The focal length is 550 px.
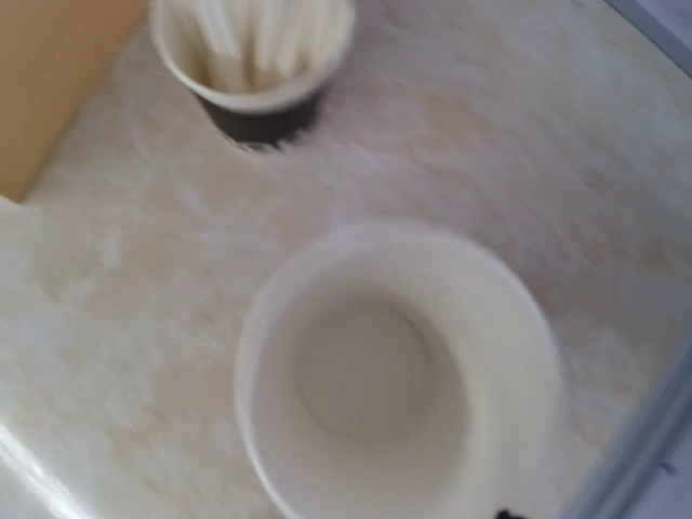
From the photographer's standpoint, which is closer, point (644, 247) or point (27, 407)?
point (27, 407)

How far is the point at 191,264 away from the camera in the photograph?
319 mm

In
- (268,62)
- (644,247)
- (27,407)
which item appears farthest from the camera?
(644,247)

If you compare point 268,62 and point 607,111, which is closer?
point 268,62

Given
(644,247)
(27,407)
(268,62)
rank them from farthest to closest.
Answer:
(644,247) → (27,407) → (268,62)

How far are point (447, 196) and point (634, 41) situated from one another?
200mm

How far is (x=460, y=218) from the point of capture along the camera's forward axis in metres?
0.335

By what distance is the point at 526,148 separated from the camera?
1.137 feet

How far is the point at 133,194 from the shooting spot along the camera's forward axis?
32.3 centimetres

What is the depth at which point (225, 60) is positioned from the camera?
0.256 meters

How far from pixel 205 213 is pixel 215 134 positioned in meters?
0.050

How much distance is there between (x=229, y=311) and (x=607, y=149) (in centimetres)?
27.0

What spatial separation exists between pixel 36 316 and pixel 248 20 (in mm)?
213

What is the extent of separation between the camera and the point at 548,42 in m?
0.361

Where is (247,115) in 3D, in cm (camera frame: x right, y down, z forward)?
(-4.3, -6.7, 24.7)

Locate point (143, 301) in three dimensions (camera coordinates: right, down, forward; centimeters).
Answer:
(-11.6, 2.4, 31.4)

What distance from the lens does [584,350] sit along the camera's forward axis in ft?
1.078

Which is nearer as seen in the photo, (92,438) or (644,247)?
(92,438)

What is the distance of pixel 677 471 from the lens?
351mm

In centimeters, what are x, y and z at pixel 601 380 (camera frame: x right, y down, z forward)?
(16.6, 7.6, 32.7)

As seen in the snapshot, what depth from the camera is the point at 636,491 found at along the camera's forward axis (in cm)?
34.2

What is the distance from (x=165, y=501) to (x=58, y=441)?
2.88 inches

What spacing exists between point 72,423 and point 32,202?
138mm
